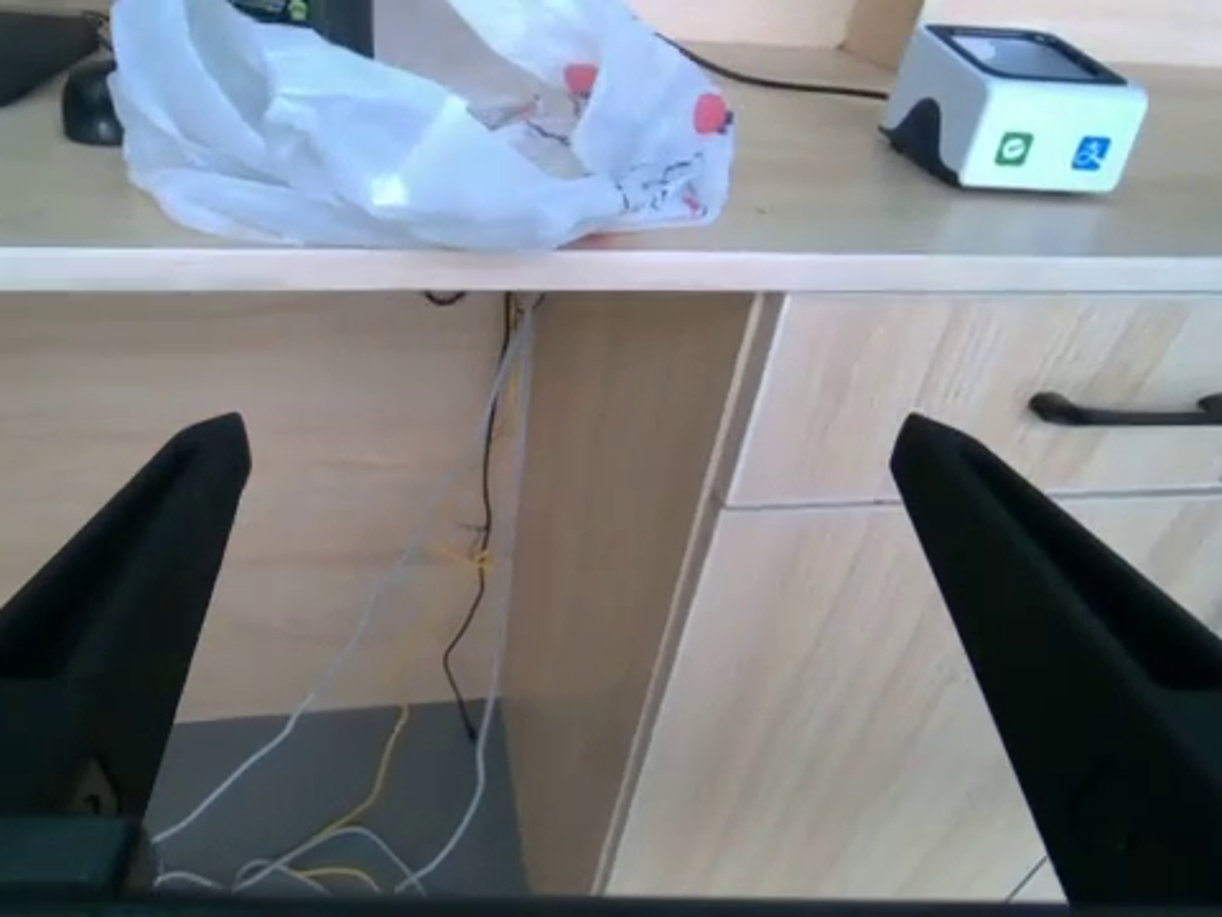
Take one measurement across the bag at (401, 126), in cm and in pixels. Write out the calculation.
Physical size ≈ 29.7 cm
Endpoints: (123, 126), (737, 126)
Apparent size = 737 - 123 = 614 px
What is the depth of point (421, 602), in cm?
112.3
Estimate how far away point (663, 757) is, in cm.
61.0
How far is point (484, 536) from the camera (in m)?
1.061
